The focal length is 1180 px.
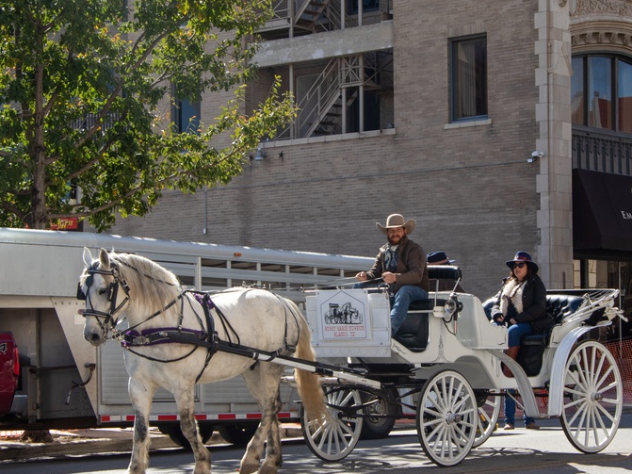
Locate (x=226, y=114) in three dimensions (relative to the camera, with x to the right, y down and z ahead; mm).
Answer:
(-1598, -2188, 21213)

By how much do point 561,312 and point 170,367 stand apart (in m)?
4.88

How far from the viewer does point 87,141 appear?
62.9 feet

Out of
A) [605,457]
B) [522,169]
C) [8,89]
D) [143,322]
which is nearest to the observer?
[143,322]

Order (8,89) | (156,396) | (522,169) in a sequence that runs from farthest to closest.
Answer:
(522,169)
(8,89)
(156,396)

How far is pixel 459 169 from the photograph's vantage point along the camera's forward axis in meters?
26.6

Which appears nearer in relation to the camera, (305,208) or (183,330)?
(183,330)

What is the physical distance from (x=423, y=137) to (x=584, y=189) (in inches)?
153

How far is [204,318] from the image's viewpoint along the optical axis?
1104 cm

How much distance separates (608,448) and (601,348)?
1458 millimetres

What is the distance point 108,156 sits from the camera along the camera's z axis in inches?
772

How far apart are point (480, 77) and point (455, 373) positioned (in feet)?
52.5

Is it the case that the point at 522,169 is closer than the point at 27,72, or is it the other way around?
the point at 27,72

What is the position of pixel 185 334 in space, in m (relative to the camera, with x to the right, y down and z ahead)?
(-1.18, 0.87, 10.68)

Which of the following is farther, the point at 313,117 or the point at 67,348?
the point at 313,117

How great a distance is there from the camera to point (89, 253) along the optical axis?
1046 centimetres

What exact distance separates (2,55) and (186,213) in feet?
42.5

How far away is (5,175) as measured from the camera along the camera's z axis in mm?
17594

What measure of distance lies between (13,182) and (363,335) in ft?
26.7

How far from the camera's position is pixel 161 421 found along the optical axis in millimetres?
14808

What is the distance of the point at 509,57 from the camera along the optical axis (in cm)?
2597

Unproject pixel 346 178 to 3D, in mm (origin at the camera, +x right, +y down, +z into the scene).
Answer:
(722, -1399, 28360)

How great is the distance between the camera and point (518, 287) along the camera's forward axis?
1349 centimetres
